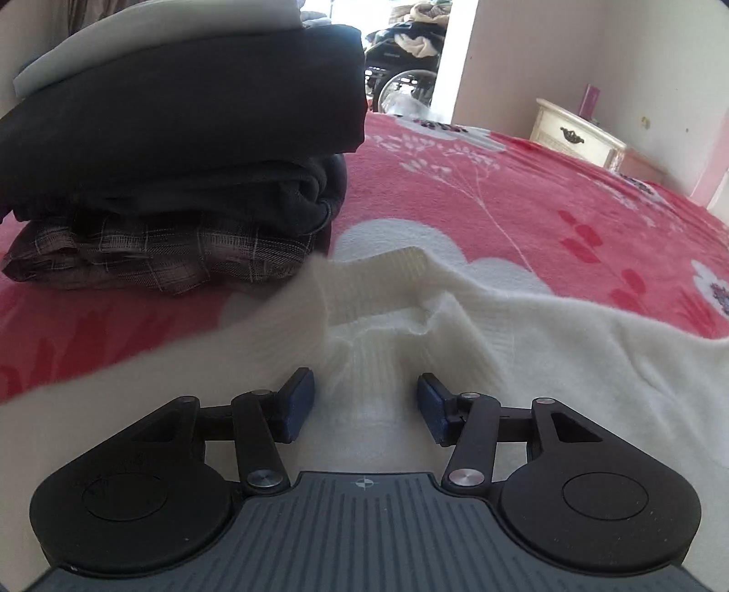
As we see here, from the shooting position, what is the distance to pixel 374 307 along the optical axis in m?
0.165

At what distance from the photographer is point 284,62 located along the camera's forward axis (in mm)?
128

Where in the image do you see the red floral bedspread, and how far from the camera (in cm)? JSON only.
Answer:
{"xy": [524, 205], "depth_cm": 37.2}

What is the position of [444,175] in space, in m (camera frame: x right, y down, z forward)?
(0.092, -0.151, 0.384)

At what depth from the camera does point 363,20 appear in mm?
2180

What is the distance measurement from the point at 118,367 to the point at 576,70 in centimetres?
200.3

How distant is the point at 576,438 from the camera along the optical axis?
73 millimetres

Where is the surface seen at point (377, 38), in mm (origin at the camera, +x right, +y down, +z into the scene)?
(61, -1459, 1484)

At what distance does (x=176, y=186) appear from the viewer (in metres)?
0.151

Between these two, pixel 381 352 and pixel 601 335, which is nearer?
pixel 381 352

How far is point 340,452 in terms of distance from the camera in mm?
127

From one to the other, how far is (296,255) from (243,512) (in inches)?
6.18

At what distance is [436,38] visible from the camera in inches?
54.89

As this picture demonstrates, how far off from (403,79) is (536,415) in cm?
201.7

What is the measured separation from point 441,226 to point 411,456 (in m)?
0.218

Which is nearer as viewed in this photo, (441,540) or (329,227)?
(441,540)

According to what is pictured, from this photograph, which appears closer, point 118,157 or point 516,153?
point 118,157

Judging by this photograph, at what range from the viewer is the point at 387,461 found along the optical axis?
0.413ft
